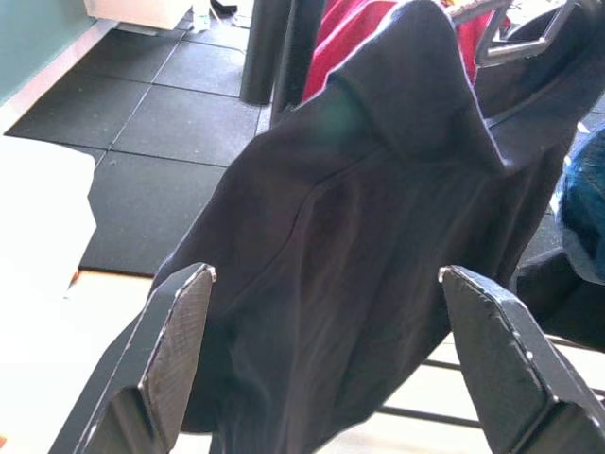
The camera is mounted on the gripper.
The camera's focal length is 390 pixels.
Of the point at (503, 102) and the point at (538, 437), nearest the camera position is the point at (538, 437).
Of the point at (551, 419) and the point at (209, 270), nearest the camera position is the point at (551, 419).
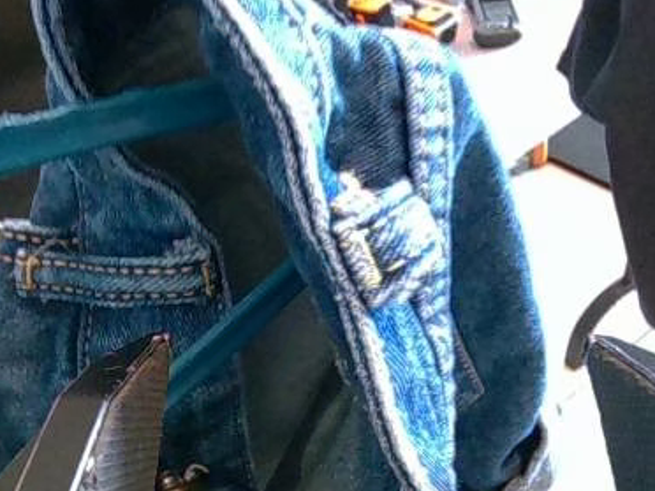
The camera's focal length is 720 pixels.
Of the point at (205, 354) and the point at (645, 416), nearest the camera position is the point at (645, 416).
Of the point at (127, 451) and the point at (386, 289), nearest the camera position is the point at (127, 451).
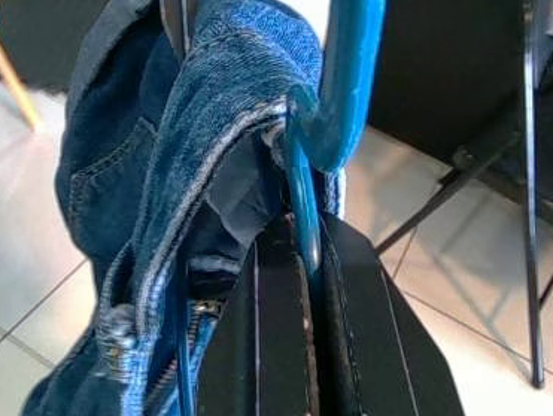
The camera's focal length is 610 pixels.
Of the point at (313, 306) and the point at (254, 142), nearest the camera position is the point at (313, 306).
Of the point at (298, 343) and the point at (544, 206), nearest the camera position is the point at (298, 343).
